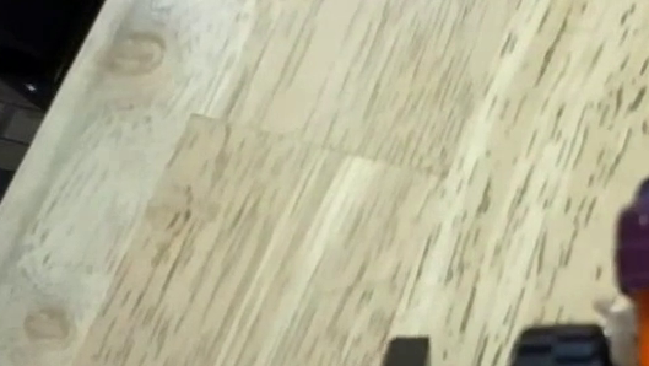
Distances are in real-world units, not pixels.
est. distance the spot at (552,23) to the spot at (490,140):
2.9 cm
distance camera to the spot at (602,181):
17.0 cm
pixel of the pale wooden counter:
(323,194)
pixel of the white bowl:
no white bowl in view
